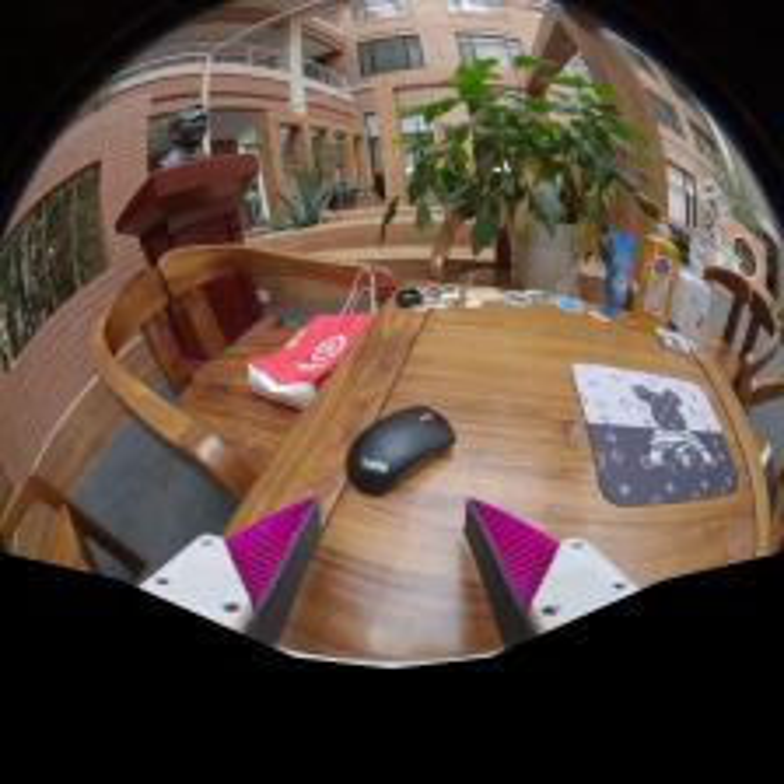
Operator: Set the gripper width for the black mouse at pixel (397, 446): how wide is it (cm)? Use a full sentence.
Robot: The breadth of the black mouse at pixel (397, 446) is about 5.0 centimetres.
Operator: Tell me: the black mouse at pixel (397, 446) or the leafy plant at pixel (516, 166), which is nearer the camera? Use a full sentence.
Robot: In this photo, of the black mouse at pixel (397, 446) and the leafy plant at pixel (516, 166), the one closer to the camera is the black mouse.
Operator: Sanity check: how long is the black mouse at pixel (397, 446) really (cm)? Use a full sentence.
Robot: Measured along its longest side, the black mouse at pixel (397, 446) is about 8.8 centimetres.
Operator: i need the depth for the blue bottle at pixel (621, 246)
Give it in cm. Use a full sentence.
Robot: From the viewpoint of this photo, the blue bottle at pixel (621, 246) is 36.6 centimetres away.
